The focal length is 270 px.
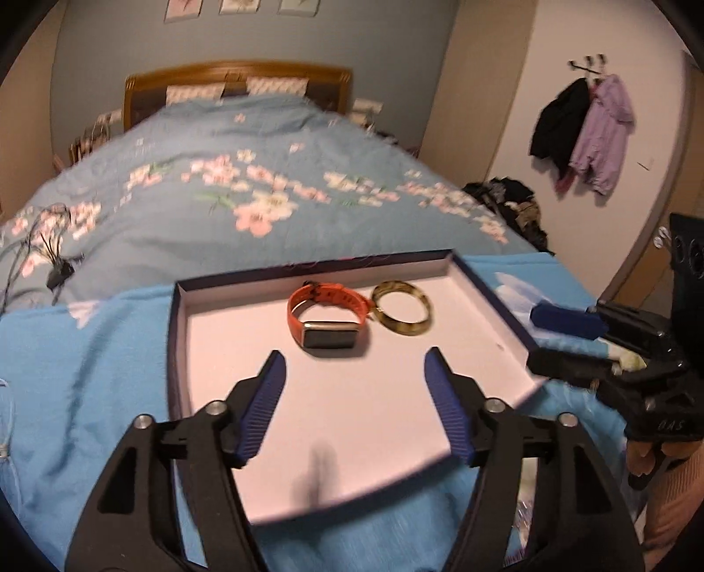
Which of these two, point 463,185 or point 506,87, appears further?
point 463,185

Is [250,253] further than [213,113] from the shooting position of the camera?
No

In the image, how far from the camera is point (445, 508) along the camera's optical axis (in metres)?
0.12

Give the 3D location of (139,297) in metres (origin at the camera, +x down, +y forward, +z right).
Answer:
(0.013, 0.199, -0.206)

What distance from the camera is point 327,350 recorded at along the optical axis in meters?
0.21

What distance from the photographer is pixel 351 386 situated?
0.621 feet

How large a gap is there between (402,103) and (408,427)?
257.7cm

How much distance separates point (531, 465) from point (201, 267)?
1.481 feet

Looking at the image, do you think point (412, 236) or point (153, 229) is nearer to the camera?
point (153, 229)

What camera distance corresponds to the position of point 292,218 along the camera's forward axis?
0.46 m

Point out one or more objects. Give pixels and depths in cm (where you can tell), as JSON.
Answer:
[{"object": "orange-strapped watch", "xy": [328, 315]}, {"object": "dark-rimmed white tray", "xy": [177, 334], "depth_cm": 17.4}, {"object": "floral-quilted bed", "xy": [246, 198], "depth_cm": 46.2}, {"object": "light blue cloth", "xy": [97, 360]}, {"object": "gold bangle", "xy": [401, 308]}]

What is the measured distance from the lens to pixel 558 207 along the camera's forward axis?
1.26 meters

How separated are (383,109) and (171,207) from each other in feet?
7.35

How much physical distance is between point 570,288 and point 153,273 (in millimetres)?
688

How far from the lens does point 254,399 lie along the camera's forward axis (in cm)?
8.0

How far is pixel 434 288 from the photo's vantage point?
295mm

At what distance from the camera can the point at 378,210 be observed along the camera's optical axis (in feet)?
1.99

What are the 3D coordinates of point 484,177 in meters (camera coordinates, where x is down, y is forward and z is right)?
(-0.814, 1.778, 0.989)
